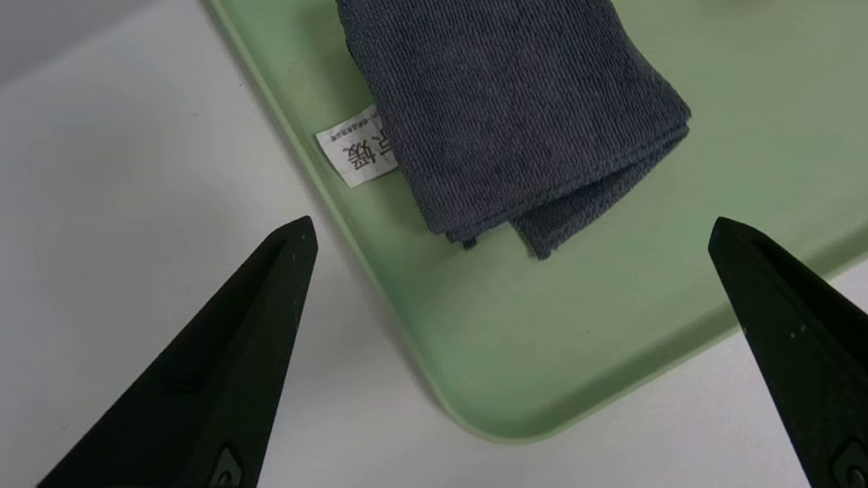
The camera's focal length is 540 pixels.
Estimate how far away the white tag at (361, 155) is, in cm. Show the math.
Real span: about 2.5 cm
Opposite edges: (344, 121), (373, 179)
Span in pixels = sqrt((373 - 344)^2 + (179 - 121)^2) = 65 px
Distance = focal length * real span / span in pixels = 540 * 2.5 / 65 = 20.8 cm
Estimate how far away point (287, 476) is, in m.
0.224
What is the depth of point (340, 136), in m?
0.211
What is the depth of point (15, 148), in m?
0.213
